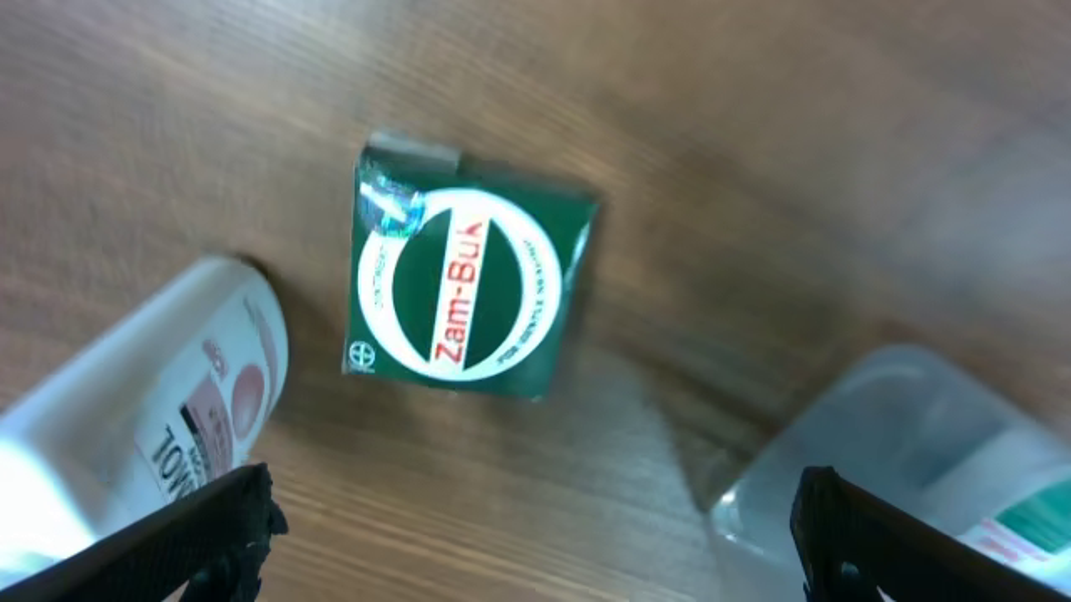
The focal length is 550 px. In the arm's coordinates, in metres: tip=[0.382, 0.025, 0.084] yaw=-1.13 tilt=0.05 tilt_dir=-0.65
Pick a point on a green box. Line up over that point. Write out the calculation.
Green box: pixel (466, 285)
Where the gripper would land: (523, 320)
Gap right in the image ≈ -0.016 m
Gap up in the image ≈ 0.011 m
Image right, in the arm's axes = (cos(yaw), sin(yaw)) = (cos(-1.13), sin(-1.13)) = (0.427, -0.904)
Image up, in the arm's axes = (-sin(yaw), cos(yaw)) = (0.904, 0.427)
Move = gap right * image right + gap up * image up = -0.016 * (0.427, -0.904) + 0.011 * (0.904, 0.427) = (0.003, 0.019) m
Target = tip + move = (0.382, 0.025) + (0.003, 0.019) = (0.385, 0.044) m
Length of the move = sqrt(0.003^2 + 0.019^2) = 0.019 m
Lined up already (within 0.02 m)? 0.019 < 0.02, so yes
